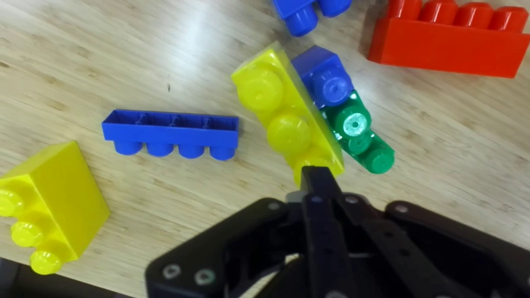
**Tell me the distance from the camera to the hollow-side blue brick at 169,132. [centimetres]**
I'd estimate 30 cm.

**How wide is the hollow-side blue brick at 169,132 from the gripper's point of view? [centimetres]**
Close to 4 cm.

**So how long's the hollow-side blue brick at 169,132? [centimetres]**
My estimate is 13 cm.

